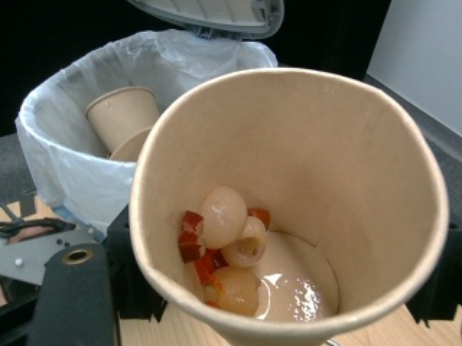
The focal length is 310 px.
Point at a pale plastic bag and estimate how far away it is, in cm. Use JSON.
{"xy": [166, 61], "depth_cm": 35.9}
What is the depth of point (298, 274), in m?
0.136
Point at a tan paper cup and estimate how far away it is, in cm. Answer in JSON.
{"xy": [292, 134], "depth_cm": 11.8}
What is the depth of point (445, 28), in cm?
132.7
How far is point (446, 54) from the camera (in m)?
1.361
